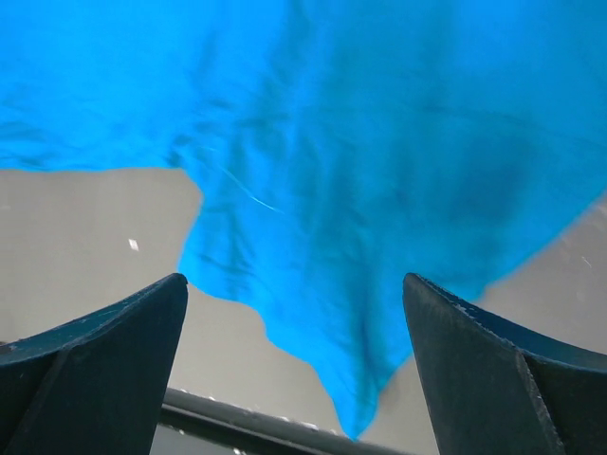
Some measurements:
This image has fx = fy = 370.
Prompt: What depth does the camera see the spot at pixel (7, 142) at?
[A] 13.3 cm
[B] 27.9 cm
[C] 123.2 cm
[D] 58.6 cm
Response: [B]

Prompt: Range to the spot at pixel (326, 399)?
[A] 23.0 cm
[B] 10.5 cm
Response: [A]

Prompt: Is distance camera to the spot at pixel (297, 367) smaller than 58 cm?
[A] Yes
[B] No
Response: [A]

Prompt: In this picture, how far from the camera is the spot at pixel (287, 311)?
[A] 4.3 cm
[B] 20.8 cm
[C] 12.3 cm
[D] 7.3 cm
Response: [B]

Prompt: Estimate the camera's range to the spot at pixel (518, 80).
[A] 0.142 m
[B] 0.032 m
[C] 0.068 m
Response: [A]

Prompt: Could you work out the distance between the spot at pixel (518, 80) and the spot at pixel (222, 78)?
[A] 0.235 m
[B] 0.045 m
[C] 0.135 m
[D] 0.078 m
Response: [C]

